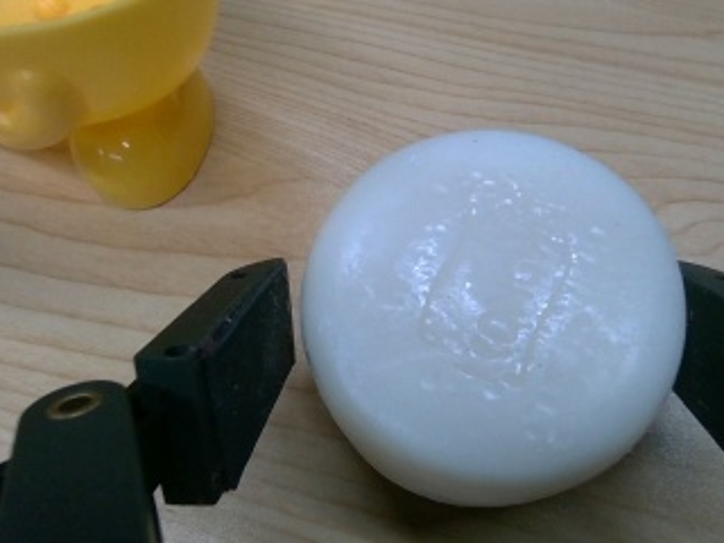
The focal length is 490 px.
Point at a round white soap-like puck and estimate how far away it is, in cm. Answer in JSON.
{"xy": [494, 299], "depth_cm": 6.9}
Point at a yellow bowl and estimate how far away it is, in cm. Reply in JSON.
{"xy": [84, 78], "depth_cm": 8.7}
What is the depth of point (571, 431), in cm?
6.3
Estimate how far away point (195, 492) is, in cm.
6.4
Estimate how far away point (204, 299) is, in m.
0.076
